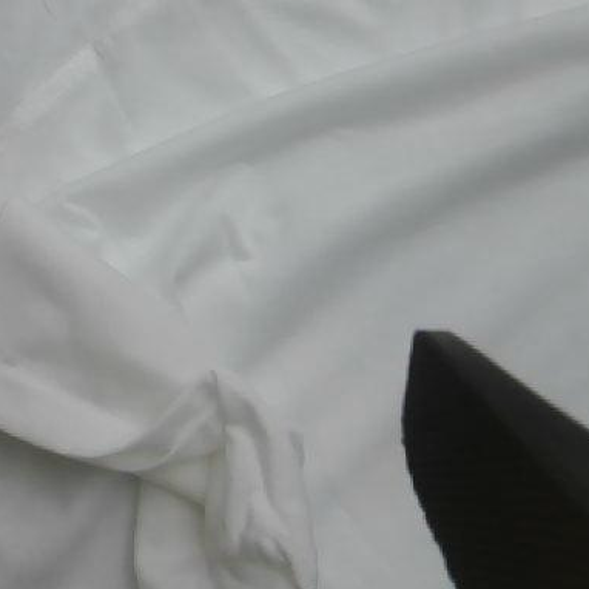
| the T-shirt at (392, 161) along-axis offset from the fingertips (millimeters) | 214 |
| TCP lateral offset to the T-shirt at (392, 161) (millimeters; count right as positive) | +90 |
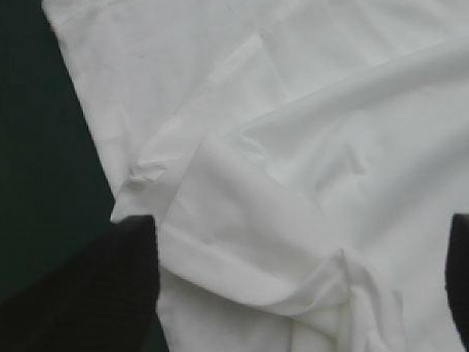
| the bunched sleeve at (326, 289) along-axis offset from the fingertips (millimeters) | 141 |
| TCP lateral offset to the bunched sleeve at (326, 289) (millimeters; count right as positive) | +14 |
